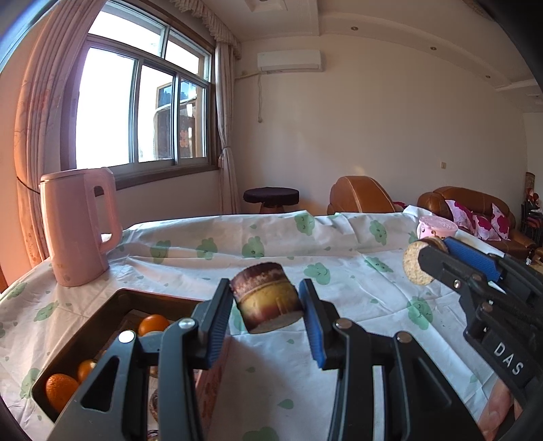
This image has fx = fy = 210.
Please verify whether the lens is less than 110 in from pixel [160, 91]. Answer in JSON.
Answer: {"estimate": true}
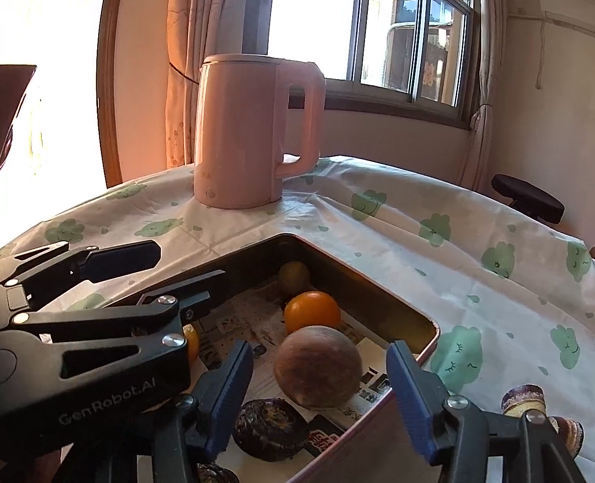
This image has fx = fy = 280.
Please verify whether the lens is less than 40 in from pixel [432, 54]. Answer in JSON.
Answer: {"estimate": false}
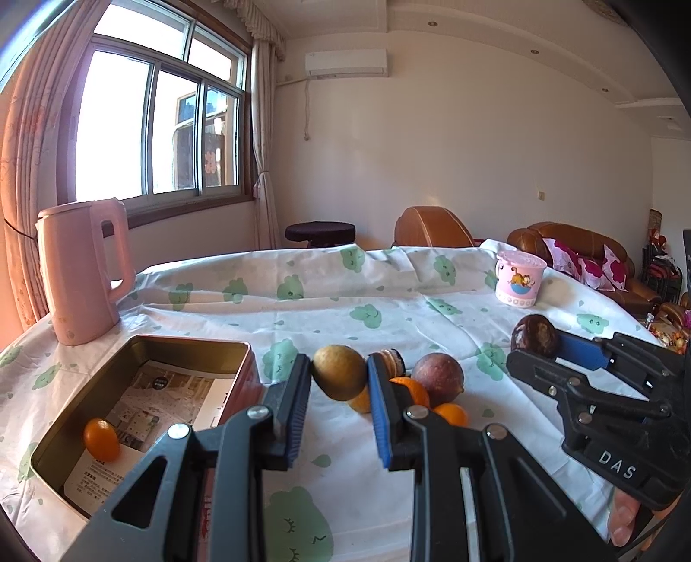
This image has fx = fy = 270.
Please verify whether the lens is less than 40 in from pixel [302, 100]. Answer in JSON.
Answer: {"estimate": false}
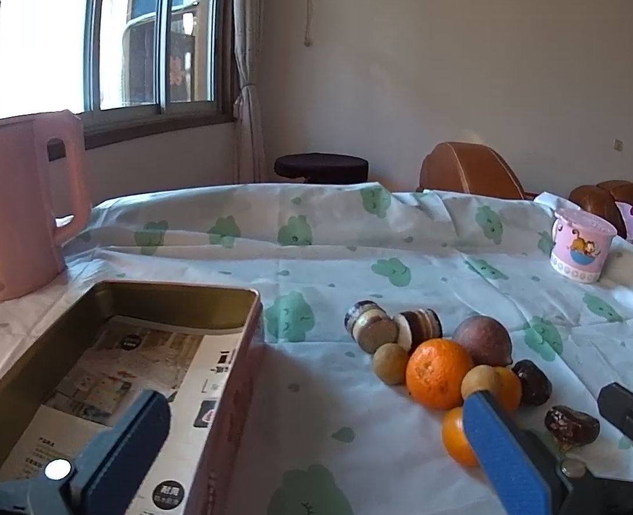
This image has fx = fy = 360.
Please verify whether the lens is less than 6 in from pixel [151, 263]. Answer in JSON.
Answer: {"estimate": false}
